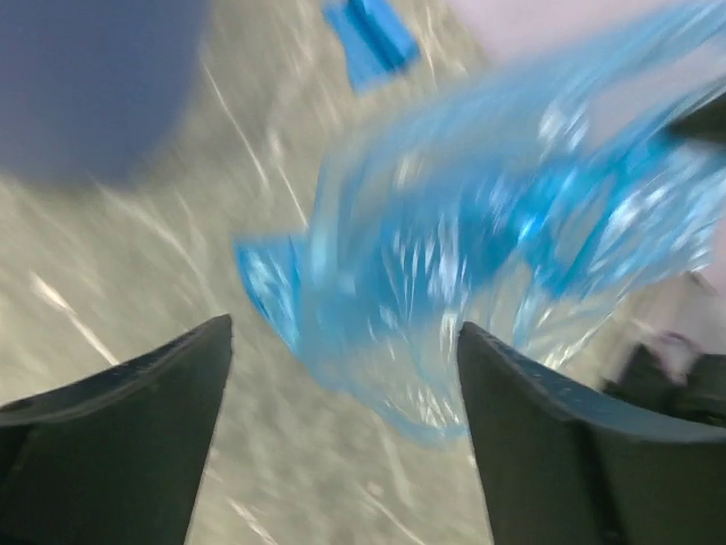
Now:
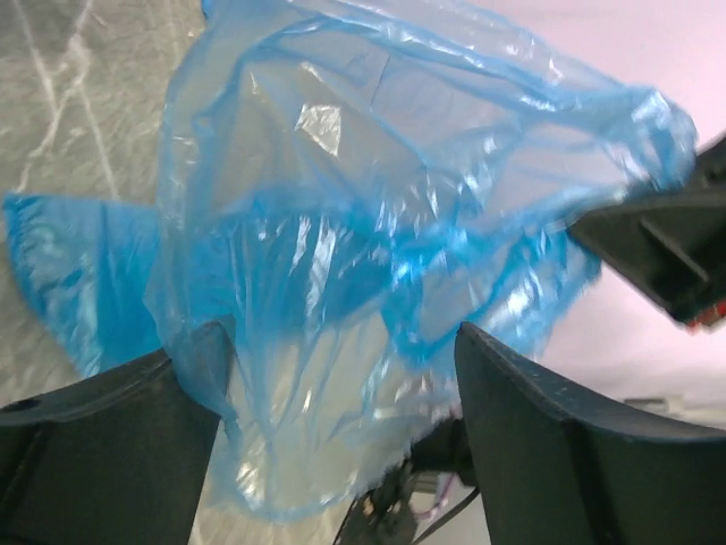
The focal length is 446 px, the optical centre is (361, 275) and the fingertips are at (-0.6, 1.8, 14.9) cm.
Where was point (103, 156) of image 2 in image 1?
[298, 210]
